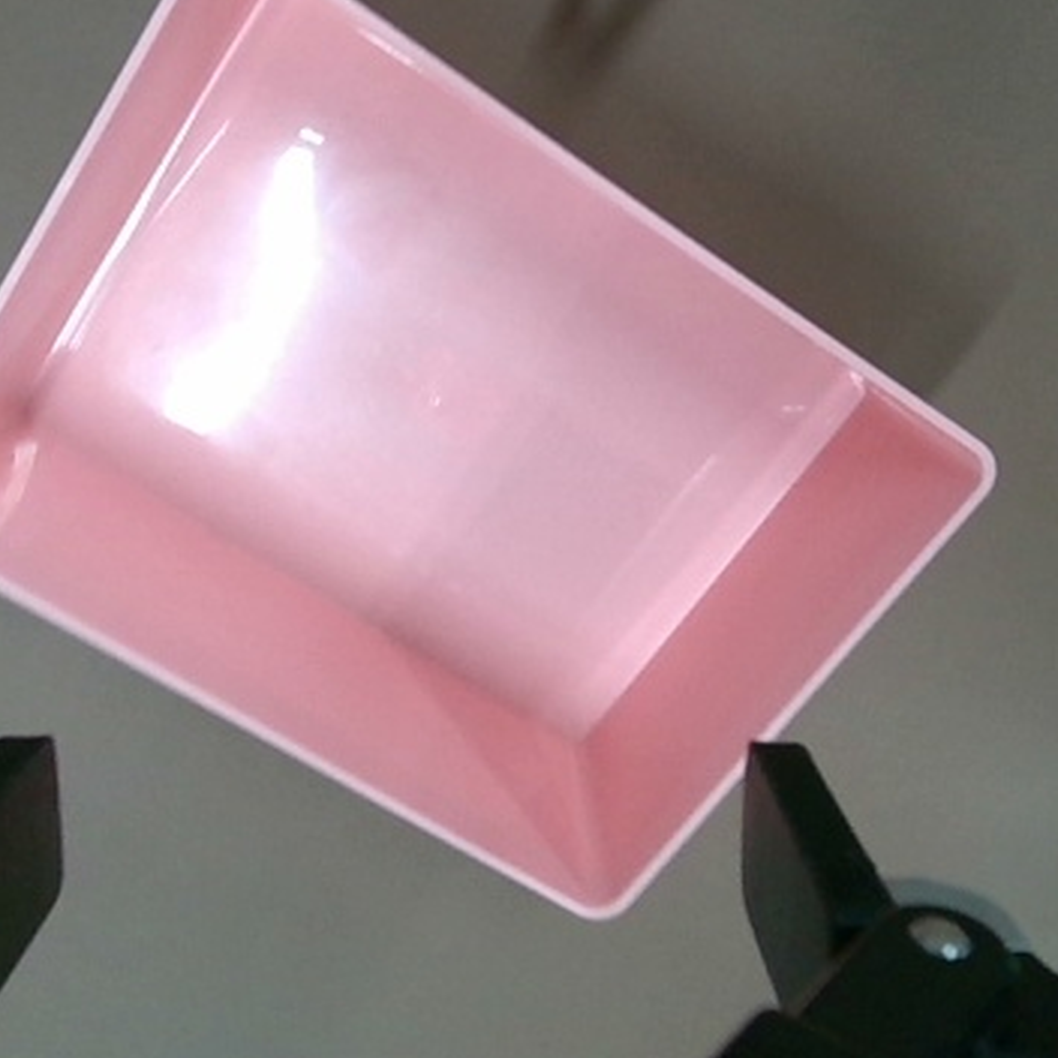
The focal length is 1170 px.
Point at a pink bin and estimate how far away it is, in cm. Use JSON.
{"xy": [407, 392], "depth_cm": 49.8}
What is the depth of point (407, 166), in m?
0.470
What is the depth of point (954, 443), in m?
0.406
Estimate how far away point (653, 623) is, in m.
0.533
